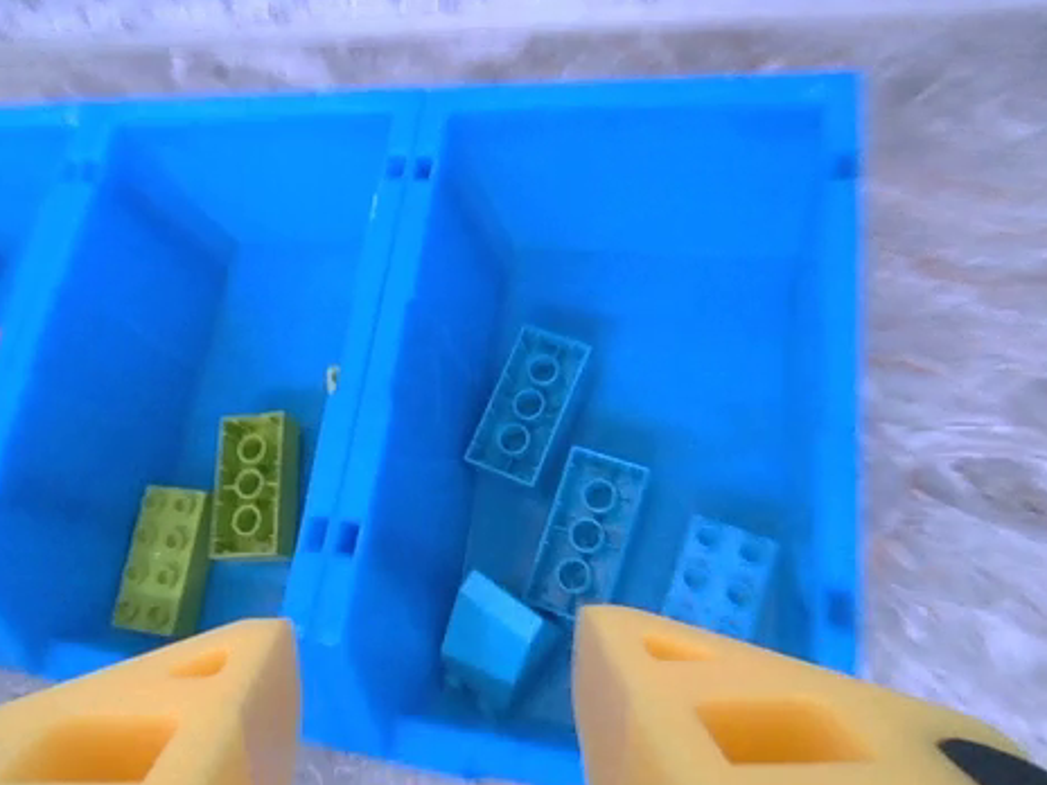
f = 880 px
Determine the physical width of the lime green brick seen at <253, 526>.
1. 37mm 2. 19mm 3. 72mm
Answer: 1
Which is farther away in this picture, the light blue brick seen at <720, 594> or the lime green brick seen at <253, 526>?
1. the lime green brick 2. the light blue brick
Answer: 1
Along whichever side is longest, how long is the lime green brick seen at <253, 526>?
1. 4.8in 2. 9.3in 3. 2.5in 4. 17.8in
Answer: 3
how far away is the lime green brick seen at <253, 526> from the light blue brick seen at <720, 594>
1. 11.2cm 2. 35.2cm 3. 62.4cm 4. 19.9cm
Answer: 4
